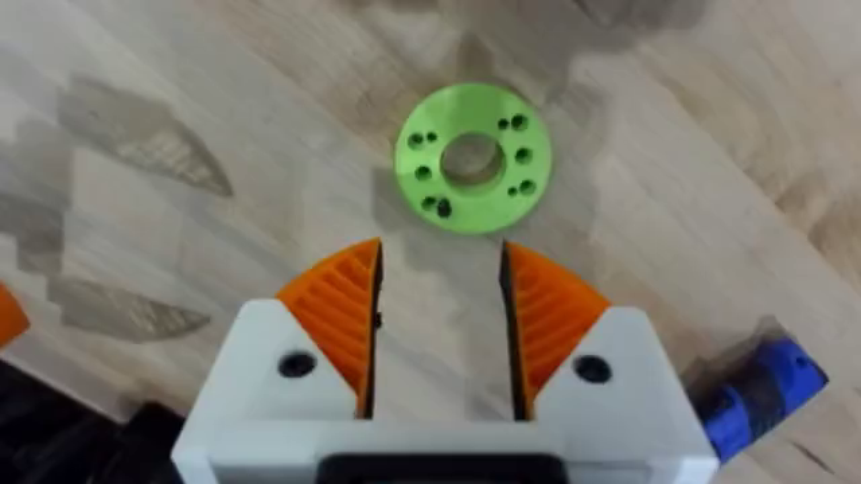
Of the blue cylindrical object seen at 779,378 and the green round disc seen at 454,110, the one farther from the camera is the blue cylindrical object.
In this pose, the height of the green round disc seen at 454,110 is 23 millimetres.
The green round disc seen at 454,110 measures 87 millimetres across.
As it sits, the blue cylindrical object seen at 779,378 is 38 millimetres tall.
